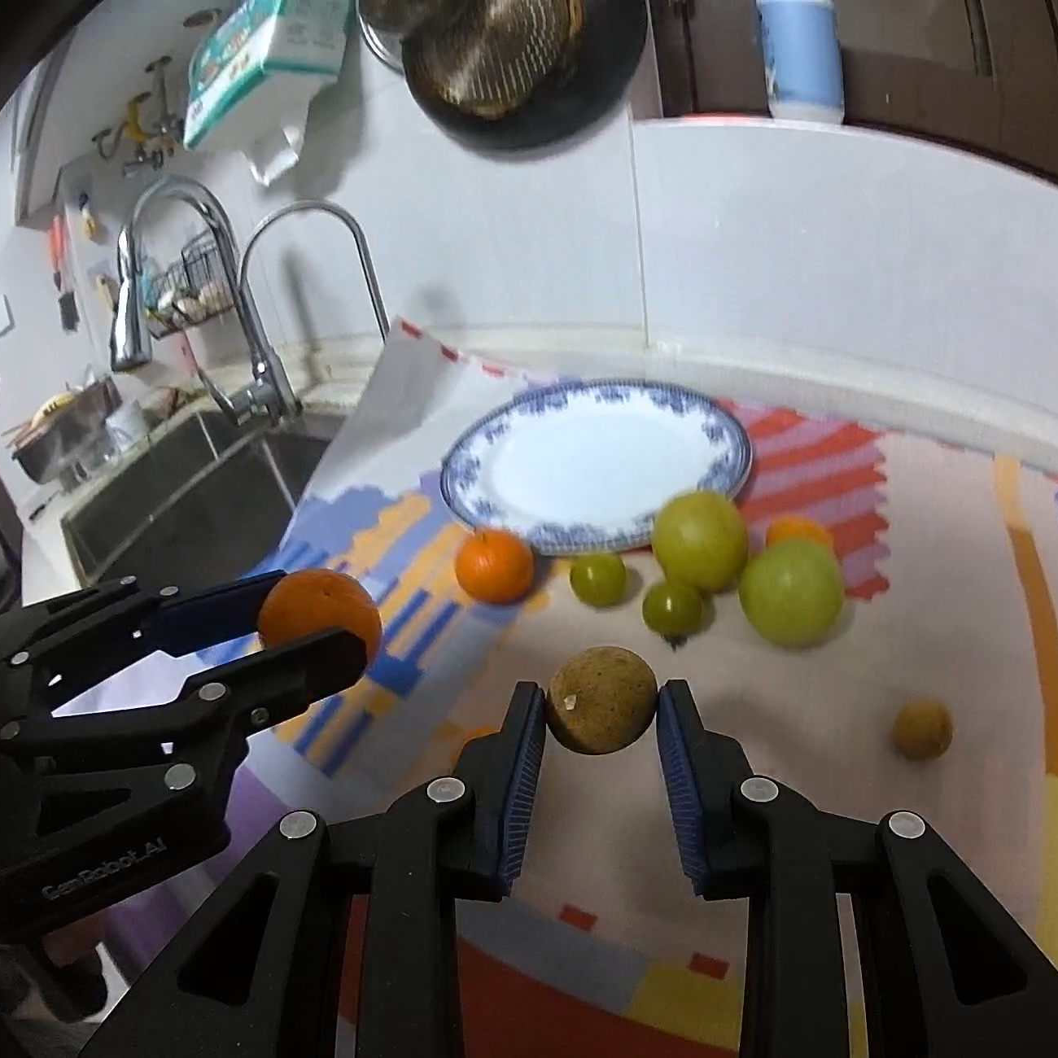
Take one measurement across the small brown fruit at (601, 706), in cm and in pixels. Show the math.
Physical span ≈ 2.6 cm
Edges: (601, 646), (601, 755)
Apparent span = 755 - 646 = 109 px
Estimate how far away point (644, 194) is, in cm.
31.4
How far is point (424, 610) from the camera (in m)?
0.263
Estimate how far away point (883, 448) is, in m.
0.335
